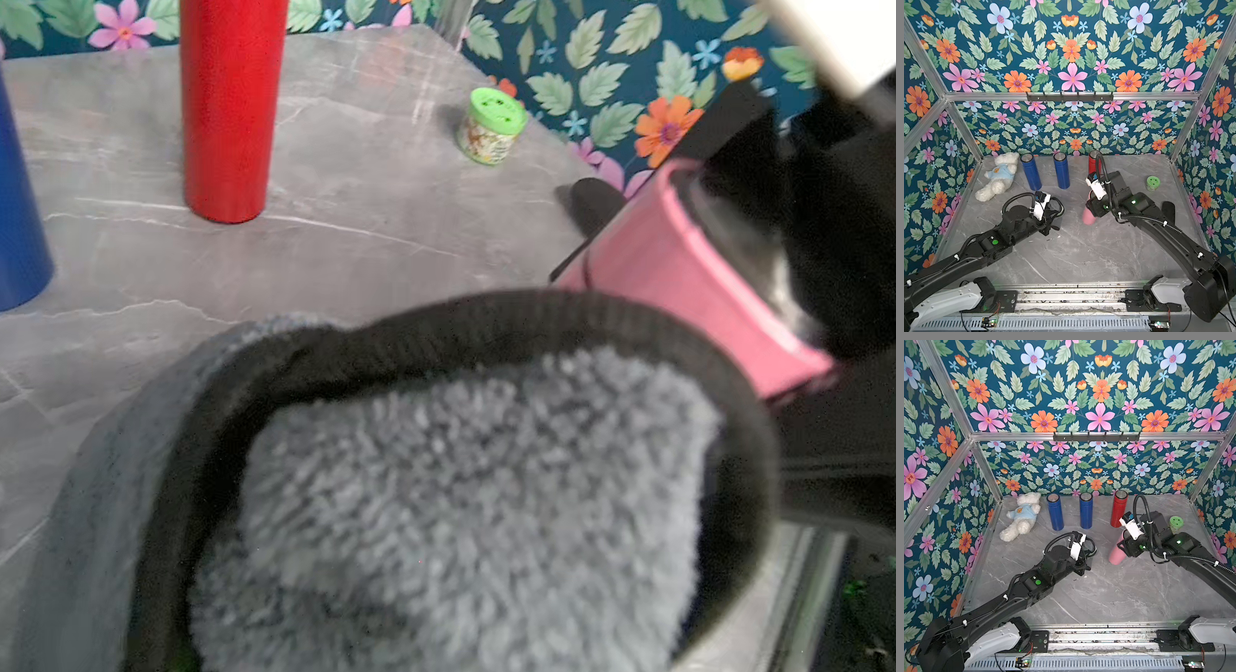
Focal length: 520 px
[request] Give the depth of the spot at <296, 98> relative to the camera. A rough figure will do.
[reply] About 0.54m
[request] From where the camera sits, does the spot at <120, 20> lie nearer than the spot at <625, 176>?
[reply] Yes
[request] What's nearer the camera in this picture, the spot at <221, 176> or the spot at <40, 436>?
[reply] The spot at <40, 436>
[request] Find the depth of the spot at <315, 0>. A rough figure will do.
[reply] About 0.62m
